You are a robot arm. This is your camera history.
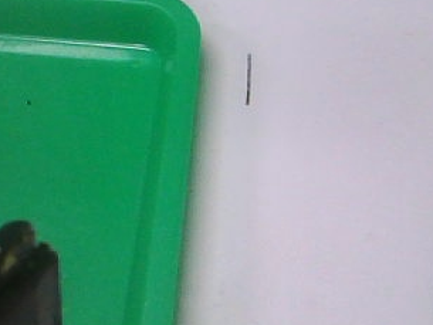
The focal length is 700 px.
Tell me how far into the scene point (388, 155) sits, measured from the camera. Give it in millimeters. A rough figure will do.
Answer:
394
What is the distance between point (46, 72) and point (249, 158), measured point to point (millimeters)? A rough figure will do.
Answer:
129
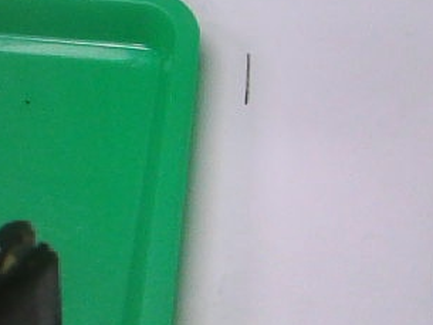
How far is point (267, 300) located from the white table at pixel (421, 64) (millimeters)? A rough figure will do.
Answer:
181
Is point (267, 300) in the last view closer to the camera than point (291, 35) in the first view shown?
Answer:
yes
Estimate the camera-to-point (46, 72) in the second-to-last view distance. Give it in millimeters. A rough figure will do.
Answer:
406
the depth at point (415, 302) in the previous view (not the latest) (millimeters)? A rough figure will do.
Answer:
353
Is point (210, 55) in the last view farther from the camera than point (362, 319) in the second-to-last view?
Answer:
yes
